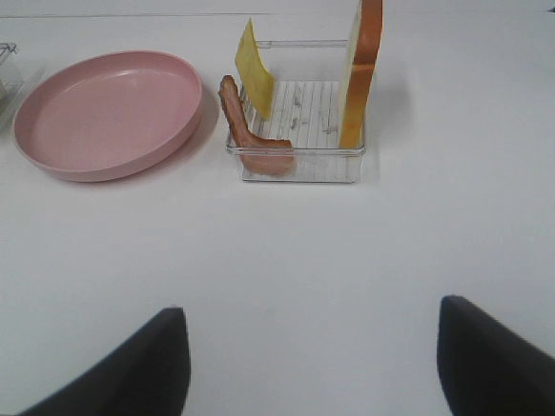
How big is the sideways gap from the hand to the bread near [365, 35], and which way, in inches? right by 2.1
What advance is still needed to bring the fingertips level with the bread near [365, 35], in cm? 34.1
